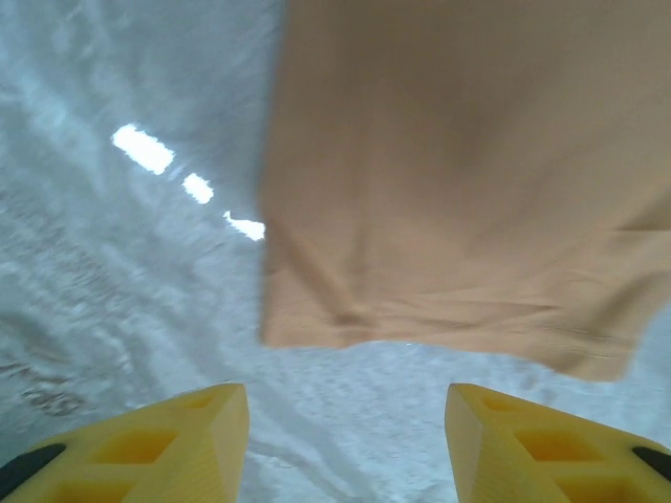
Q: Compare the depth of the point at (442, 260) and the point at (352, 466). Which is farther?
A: the point at (352, 466)
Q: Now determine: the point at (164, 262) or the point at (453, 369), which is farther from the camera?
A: the point at (453, 369)
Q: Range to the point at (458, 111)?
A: 0.109 meters
